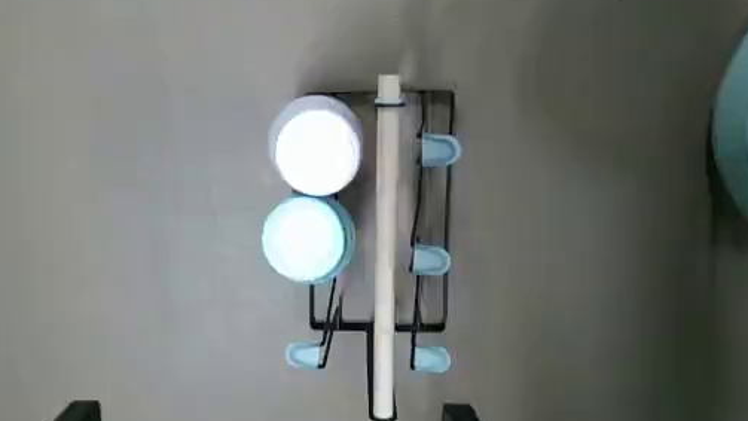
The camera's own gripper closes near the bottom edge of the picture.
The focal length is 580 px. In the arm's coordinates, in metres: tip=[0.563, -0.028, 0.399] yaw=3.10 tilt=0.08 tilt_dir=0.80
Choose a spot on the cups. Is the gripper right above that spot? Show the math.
Cups: pixel (307, 241)
Going straight down, the gripper lands at: (319, 232)
Error right in the picture ≈ -0.009 m
Error up in the picture ≈ -0.007 m
Picture right, in the arm's axes = (cos(yaw), sin(yaw)) = (cos(3.10), sin(3.10)) = (-0.999, 0.042)
Picture up, in the arm's axes = (-sin(yaw), cos(yaw)) = (-0.042, -0.999)
Move = error right × picture right + error up × picture up = -0.009 × (-0.999, 0.042) + (-0.007) × (-0.042, -0.999) = (0.009, 0.007) m
Target = tip + move = (0.563, -0.028) + (0.009, 0.007) = (0.572, -0.021) m
Distance to move = √(0.009² + 0.007²) = 0.011 m
Lined up (within 0.02 m)? 0.011 < 0.02, so yes
